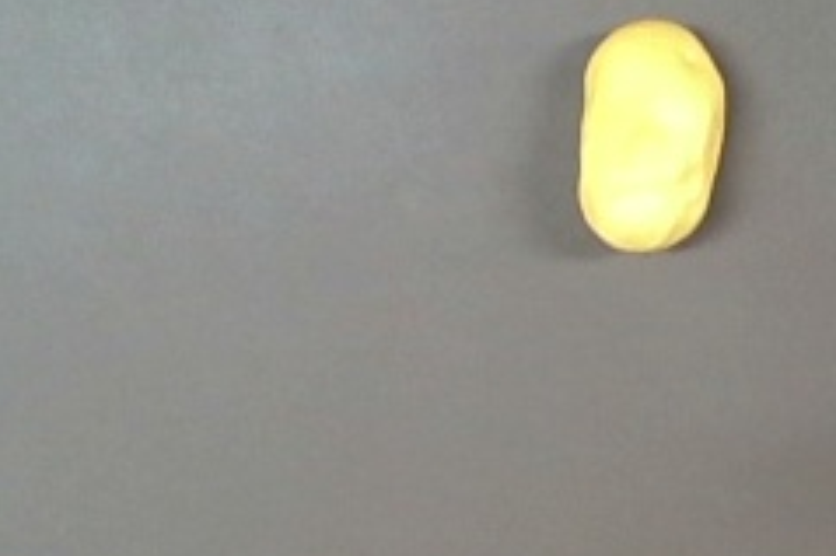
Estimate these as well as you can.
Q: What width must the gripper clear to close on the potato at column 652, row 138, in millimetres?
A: Probably around 59 millimetres.
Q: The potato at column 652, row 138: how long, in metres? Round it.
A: It comes to about 0.09 metres.
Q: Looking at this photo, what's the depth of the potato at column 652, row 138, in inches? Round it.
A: Looks like 21 inches.
